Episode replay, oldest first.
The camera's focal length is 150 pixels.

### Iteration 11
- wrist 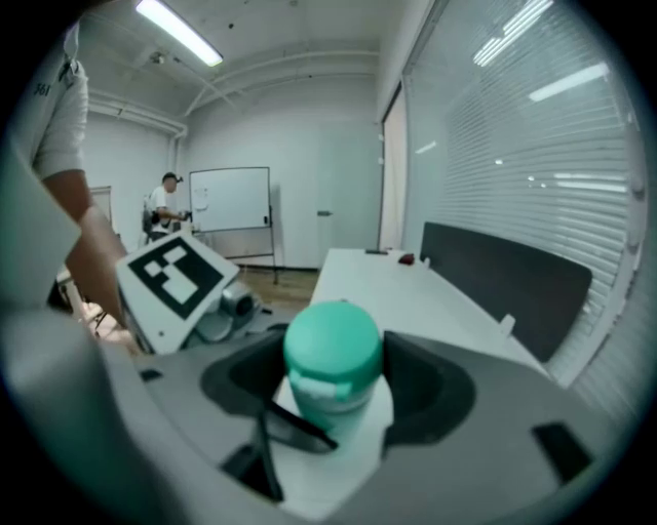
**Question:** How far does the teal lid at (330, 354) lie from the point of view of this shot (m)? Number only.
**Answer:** 0.07

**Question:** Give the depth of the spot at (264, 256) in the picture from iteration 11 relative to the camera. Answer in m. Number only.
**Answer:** 2.74

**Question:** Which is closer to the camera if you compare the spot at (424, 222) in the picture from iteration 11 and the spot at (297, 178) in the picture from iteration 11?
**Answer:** spot at (424, 222) in the picture from iteration 11


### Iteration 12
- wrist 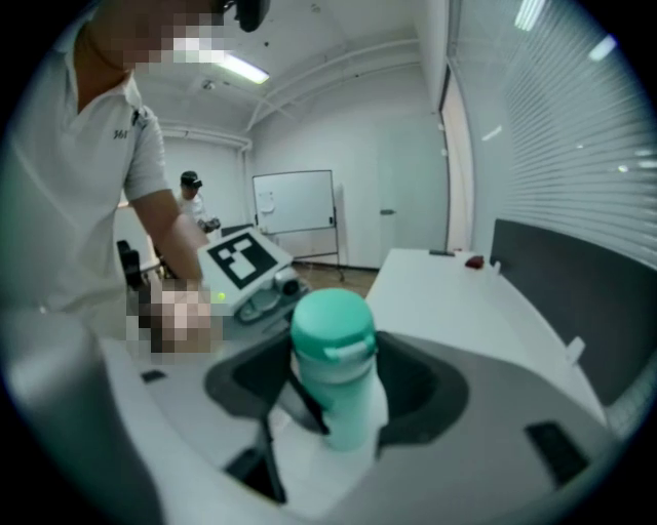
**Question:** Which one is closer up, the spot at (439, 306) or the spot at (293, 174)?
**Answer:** spot at (439, 306)


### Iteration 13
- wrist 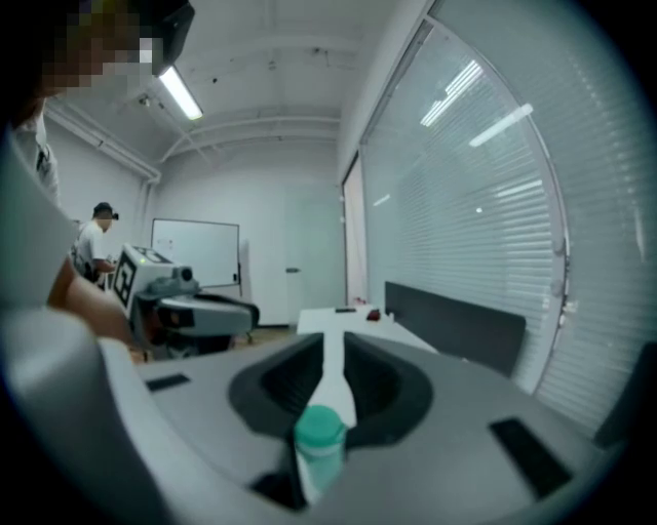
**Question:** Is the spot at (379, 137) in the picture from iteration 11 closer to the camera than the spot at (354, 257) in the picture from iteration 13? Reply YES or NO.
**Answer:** YES

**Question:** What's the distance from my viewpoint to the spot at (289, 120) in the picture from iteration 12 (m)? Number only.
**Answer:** 2.54

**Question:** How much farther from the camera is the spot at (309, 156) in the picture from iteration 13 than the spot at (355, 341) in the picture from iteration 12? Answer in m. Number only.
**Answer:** 2.50

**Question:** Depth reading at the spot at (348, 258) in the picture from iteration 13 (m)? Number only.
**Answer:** 2.46

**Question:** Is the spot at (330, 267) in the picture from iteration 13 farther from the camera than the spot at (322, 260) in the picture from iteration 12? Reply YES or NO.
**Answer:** NO

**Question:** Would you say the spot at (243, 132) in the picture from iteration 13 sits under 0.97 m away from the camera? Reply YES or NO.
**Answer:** NO

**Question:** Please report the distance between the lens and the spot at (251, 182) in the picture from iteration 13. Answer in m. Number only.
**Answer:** 2.43

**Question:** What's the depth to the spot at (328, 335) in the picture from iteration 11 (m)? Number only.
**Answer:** 0.08

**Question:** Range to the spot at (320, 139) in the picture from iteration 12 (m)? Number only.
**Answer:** 2.40

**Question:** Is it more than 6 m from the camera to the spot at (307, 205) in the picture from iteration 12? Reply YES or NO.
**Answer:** NO

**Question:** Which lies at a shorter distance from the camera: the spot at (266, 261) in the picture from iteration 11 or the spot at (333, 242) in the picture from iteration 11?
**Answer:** spot at (333, 242) in the picture from iteration 11

